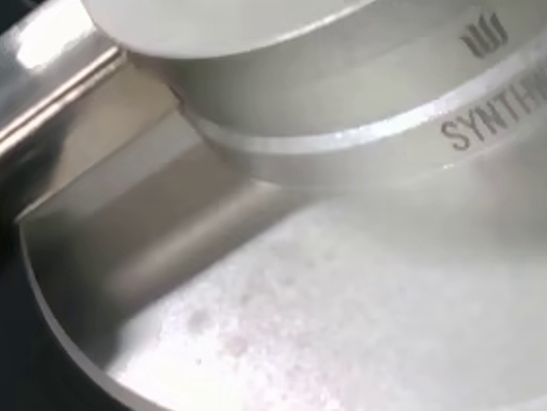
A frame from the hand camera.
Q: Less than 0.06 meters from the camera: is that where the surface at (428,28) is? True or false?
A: False
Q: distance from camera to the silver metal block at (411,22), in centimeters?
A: Around 12.7 centimeters
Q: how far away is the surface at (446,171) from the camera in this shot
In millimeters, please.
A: Around 141 millimeters
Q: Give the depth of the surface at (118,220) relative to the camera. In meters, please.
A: Around 0.169 meters
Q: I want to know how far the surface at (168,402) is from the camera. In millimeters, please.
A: Around 145 millimeters
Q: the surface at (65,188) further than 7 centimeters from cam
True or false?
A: True
